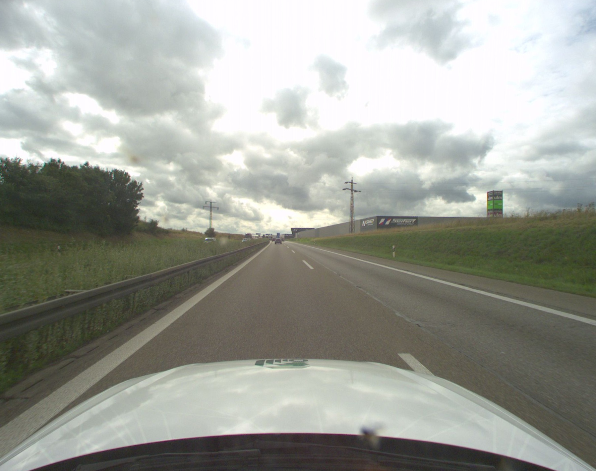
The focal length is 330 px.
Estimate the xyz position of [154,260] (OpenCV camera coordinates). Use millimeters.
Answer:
(-4156, 705, 9066)

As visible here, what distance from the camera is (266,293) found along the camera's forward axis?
8.93 metres

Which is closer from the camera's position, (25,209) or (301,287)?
(301,287)

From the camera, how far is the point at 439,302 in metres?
7.65

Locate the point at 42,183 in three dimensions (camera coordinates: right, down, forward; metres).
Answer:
(-22.85, -4.57, 27.45)

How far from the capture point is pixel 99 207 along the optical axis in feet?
118

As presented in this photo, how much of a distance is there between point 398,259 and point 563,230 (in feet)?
29.7

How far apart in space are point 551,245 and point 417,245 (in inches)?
497

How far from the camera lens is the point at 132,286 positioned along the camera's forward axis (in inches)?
250

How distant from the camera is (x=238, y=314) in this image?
21.3ft

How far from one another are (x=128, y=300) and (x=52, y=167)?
35811 millimetres

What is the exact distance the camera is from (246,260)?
73.3 ft

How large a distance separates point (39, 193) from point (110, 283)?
2948 centimetres

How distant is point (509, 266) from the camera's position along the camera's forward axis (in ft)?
48.4

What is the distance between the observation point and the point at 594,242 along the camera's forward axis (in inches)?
508

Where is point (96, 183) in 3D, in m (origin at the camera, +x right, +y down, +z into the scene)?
(-22.63, -5.68, 34.93)

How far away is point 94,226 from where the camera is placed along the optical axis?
121ft

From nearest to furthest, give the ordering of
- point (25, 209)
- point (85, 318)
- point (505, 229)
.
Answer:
point (85, 318) < point (505, 229) < point (25, 209)

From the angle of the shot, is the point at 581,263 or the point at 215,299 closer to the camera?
the point at 215,299

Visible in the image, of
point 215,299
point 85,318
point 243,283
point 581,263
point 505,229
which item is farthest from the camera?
point 505,229

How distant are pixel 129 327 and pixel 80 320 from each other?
38.6 inches

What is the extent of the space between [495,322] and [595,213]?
545 inches
